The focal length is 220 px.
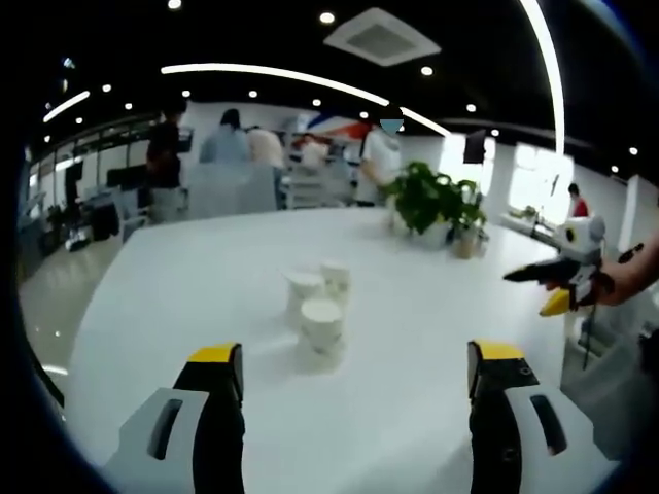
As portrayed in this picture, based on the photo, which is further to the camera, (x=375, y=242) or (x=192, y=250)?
(x=375, y=242)

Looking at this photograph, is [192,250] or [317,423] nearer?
[317,423]

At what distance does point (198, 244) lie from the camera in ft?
1.882

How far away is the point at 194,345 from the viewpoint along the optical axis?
24.4 centimetres

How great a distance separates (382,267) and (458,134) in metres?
5.817

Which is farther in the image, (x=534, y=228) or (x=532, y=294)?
(x=534, y=228)

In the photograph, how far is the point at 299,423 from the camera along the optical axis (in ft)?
0.592

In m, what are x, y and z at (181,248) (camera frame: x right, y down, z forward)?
(-0.520, -0.011, 0.530)

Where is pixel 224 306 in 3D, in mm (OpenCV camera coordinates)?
(-229, 99, 346)

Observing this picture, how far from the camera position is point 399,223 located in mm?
882

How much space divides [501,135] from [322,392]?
614.4 cm

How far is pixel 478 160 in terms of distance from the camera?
1785mm

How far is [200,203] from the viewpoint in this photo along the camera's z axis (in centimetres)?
82.3

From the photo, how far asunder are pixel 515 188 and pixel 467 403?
554.7 centimetres

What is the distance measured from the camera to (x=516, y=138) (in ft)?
11.878

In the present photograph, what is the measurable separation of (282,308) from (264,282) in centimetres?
10.1

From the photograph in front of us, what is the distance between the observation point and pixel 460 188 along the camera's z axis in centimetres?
67.5
